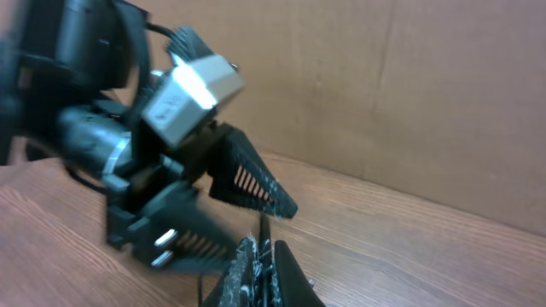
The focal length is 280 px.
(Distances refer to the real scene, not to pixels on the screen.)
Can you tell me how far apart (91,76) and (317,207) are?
474 millimetres

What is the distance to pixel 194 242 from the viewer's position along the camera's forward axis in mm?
153

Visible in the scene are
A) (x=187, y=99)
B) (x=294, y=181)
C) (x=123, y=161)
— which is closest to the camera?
(x=187, y=99)

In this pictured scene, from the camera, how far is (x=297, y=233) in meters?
0.537

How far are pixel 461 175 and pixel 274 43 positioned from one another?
0.387 metres

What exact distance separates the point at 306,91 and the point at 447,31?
231 millimetres

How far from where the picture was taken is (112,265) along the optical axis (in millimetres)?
550

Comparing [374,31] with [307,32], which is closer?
[374,31]

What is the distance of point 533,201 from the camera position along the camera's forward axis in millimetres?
432

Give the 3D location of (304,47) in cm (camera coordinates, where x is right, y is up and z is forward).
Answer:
(5.5, 16.8, 44.2)

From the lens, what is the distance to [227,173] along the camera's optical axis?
0.727ft

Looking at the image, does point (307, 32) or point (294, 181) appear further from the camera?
point (294, 181)

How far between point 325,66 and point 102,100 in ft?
1.117

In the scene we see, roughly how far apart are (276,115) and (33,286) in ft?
1.957

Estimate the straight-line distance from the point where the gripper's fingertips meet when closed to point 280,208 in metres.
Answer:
0.118

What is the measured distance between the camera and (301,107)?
1.770 feet

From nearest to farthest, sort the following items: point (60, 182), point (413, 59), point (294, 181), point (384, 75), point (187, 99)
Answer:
1. point (187, 99)
2. point (413, 59)
3. point (384, 75)
4. point (294, 181)
5. point (60, 182)

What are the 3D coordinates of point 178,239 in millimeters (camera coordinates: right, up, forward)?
(-51, -48, 153)

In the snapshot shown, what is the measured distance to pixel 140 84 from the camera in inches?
7.18

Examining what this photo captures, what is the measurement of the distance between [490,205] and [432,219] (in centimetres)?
9.4

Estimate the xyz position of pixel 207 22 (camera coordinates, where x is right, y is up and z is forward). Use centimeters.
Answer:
(-11.5, 23.7, 50.4)

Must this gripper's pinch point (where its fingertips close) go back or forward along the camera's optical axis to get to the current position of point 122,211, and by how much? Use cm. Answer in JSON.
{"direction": "forward", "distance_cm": 6.3}

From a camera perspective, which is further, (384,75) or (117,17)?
(384,75)

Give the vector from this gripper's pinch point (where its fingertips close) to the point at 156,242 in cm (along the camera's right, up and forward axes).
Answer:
(-6.4, -1.6, 5.9)

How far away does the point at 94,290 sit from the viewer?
52.0 cm

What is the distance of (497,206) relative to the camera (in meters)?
0.471

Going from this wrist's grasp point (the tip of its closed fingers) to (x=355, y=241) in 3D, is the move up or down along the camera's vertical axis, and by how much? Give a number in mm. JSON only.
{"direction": "down", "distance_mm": 130}
